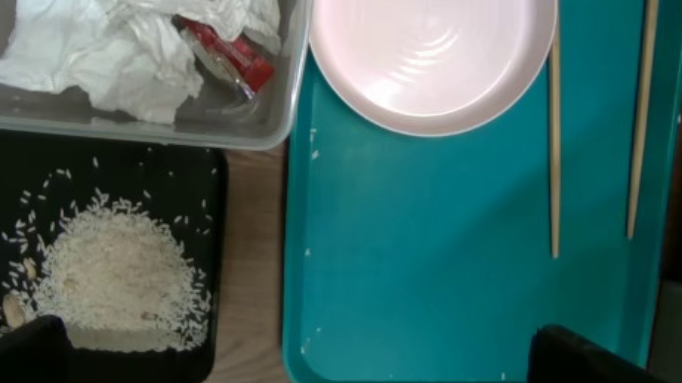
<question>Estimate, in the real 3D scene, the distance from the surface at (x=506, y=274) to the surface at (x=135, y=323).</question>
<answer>30.3 centimeters</answer>
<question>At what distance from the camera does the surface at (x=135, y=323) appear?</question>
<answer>36.9 centimeters</answer>
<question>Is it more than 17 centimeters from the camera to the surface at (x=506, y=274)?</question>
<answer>yes</answer>
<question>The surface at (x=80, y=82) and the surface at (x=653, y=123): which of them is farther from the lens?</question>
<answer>the surface at (x=653, y=123)</answer>
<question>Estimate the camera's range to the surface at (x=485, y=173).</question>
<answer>39.5 centimeters</answer>
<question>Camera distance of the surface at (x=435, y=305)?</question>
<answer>40.7 centimeters</answer>
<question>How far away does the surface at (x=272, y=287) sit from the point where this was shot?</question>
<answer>38.4 centimeters</answer>
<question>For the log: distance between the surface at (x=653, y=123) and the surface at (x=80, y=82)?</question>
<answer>44.2 centimeters</answer>
